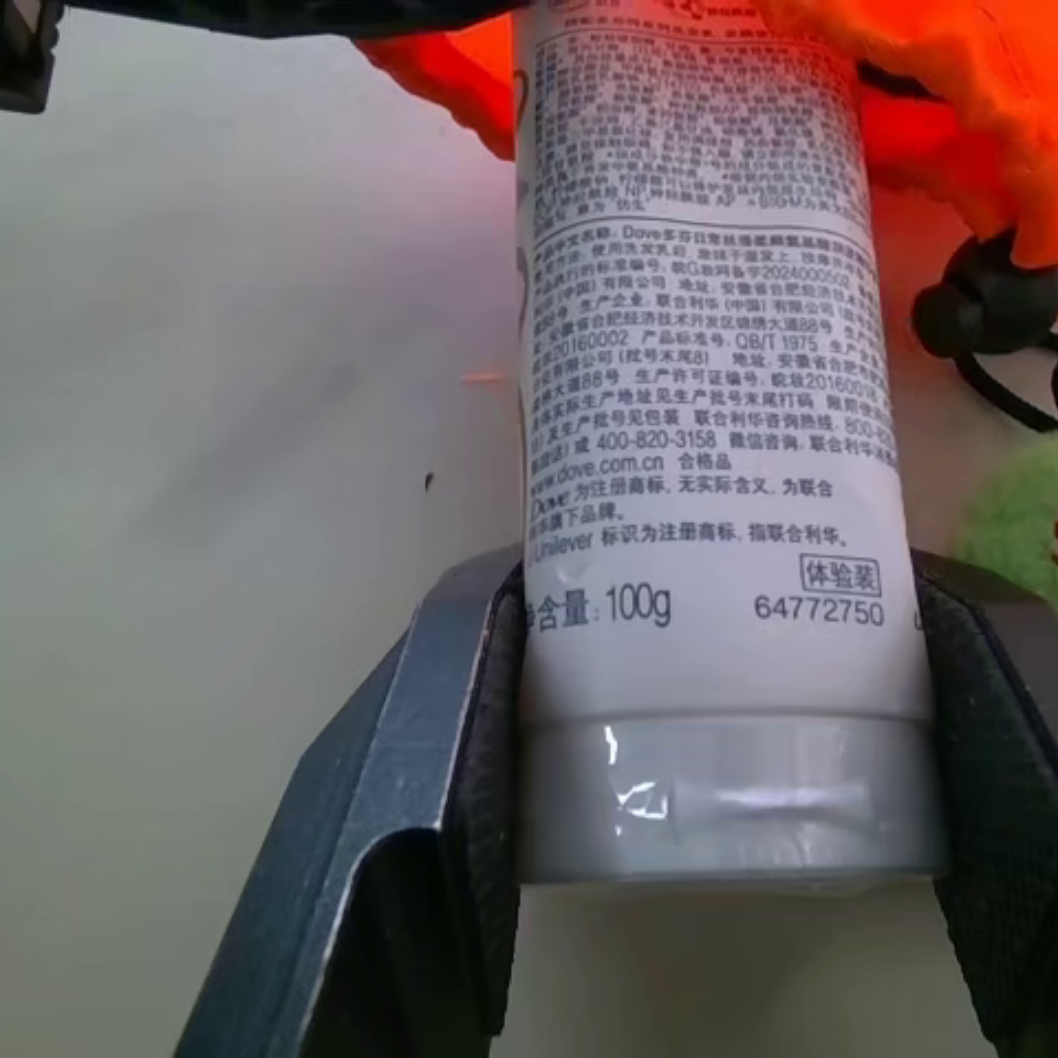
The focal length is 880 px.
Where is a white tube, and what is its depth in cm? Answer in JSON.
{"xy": [728, 693], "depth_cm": 7.1}
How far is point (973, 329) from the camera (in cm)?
12.5
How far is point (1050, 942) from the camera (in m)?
0.06
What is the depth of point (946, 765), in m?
0.07
